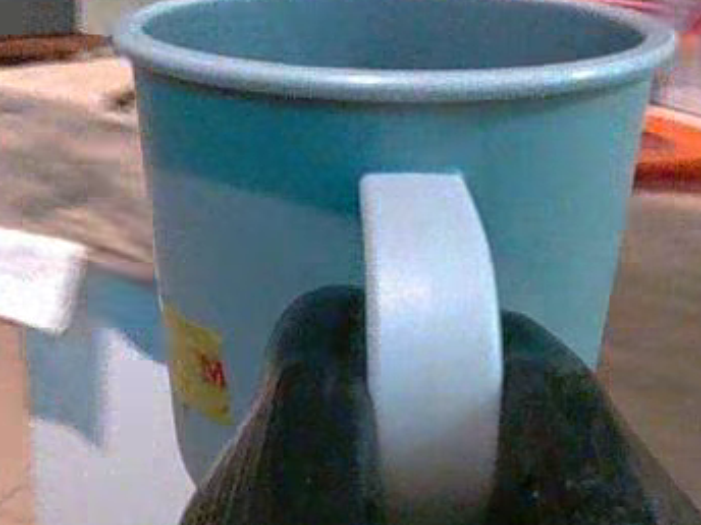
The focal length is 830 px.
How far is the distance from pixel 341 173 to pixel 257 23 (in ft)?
0.242

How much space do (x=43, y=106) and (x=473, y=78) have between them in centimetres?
42.1

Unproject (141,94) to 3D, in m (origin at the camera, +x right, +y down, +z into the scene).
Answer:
(-0.031, -0.025, 0.121)

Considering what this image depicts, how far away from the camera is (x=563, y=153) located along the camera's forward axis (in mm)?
104

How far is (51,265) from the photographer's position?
49.3cm

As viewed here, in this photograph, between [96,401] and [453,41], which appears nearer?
[453,41]

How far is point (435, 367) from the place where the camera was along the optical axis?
7.3 centimetres

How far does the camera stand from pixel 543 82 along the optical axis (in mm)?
95

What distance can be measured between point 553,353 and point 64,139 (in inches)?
17.09

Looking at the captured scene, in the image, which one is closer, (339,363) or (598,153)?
(339,363)

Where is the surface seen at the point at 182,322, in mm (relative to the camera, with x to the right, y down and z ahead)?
(-28, 10, 136)

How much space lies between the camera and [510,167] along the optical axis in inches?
4.01

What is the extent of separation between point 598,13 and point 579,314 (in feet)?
0.175

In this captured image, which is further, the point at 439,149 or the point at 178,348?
the point at 178,348

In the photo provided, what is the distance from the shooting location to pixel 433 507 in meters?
0.073

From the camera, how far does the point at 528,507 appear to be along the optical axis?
63 millimetres

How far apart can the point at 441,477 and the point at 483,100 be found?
0.147 ft

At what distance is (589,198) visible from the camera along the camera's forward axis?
0.374ft

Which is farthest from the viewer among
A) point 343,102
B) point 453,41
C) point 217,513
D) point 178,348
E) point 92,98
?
point 92,98

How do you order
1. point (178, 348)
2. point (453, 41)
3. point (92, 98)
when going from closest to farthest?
point (178, 348)
point (453, 41)
point (92, 98)

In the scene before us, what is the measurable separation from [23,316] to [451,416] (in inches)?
18.80

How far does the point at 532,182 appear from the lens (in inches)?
4.12

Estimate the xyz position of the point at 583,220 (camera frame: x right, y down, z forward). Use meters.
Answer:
(0.033, -0.006, 0.116)
